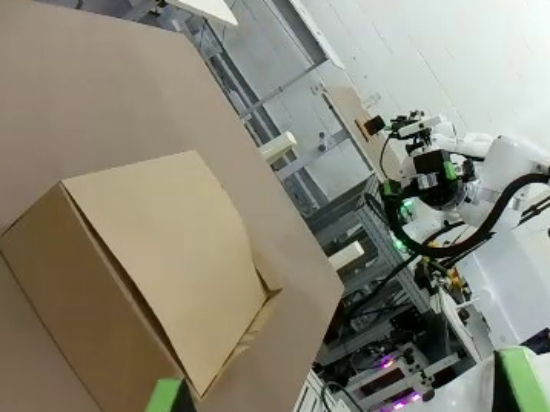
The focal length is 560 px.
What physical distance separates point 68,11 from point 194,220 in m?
0.386

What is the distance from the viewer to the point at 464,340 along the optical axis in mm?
2394

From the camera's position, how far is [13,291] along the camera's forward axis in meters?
0.382

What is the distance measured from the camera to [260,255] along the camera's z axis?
0.598 metres

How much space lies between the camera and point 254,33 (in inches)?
160.94

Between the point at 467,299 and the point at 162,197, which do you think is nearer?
the point at 162,197

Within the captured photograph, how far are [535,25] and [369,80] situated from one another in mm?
1361

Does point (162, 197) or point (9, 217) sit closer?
point (9, 217)

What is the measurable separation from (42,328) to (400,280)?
2.277m

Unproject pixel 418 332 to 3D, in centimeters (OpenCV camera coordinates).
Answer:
(74.5, 66.5, 279.0)

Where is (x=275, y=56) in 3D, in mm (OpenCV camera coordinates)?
(-6, -1125, 4086)

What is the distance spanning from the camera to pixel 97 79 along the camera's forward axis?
66.8 centimetres

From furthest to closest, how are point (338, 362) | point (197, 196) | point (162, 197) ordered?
point (338, 362) → point (197, 196) → point (162, 197)

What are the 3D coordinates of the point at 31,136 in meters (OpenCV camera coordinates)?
(-0.233, -0.066, 0.495)

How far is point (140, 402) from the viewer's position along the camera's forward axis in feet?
1.259

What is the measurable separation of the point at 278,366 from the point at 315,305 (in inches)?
9.20

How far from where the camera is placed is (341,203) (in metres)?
2.807

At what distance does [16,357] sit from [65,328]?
4.7 cm

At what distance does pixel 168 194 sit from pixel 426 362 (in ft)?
8.136

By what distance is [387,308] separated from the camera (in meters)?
2.787

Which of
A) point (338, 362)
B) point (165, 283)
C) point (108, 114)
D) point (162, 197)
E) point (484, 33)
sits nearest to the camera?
point (165, 283)

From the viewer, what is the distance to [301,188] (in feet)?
11.999

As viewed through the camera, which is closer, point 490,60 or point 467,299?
point 467,299
